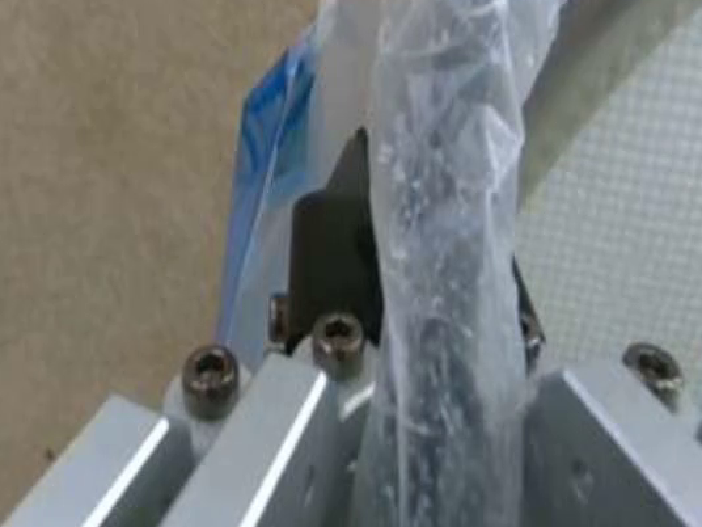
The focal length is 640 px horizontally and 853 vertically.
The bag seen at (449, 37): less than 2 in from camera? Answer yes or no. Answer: no
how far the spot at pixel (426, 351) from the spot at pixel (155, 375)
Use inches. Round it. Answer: 14 in
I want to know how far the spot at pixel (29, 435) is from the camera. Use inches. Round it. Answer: 15 in
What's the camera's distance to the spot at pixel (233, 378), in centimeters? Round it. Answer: 10 cm
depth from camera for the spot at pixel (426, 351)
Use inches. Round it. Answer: 4 in
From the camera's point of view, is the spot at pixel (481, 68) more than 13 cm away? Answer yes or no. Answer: no
